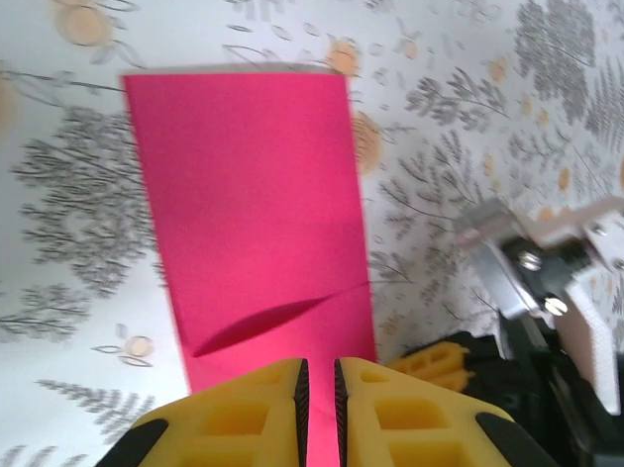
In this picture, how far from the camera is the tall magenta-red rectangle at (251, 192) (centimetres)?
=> Around 15.1 cm
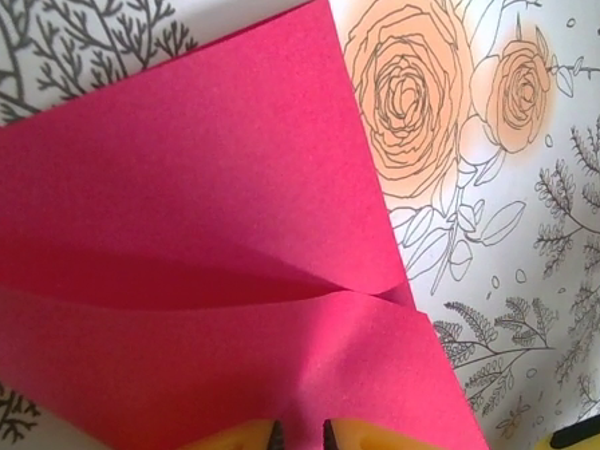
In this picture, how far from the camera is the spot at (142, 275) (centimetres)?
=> Around 7.0 cm
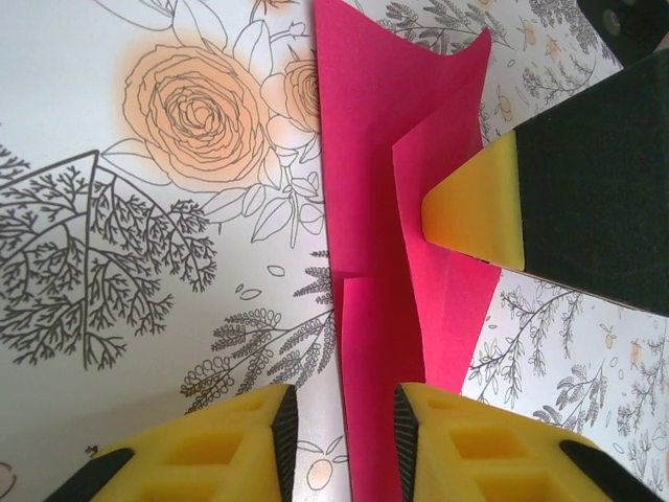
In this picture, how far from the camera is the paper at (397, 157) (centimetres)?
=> Around 13.0 cm
